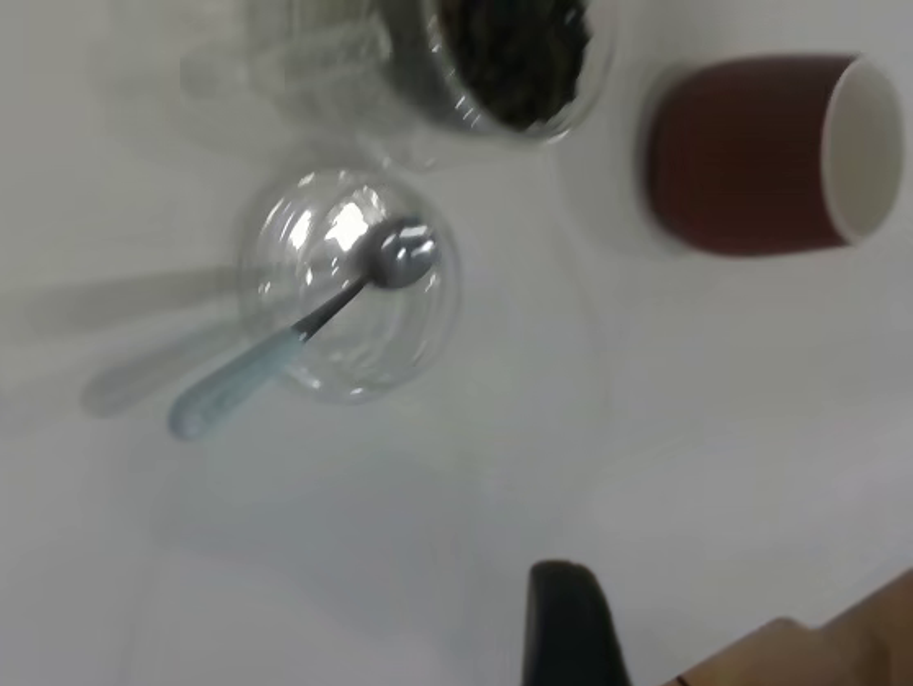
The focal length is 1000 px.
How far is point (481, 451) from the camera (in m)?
0.429
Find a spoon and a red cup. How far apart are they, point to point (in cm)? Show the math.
Spoon: at (398, 252), depth ~ 38.2 cm
Red cup: at (779, 151), depth ~ 42.0 cm
Gap in the image plane ~ 16.5 cm
Depth gap = 42.0 - 38.2 = 3.8 cm
Total distance = sqrt(gap in the image plane**2 + depth gap**2) = sqrt(16.5**2 + 3.8**2) = 16.9 cm
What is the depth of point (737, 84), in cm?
44.4
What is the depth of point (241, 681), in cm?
36.2
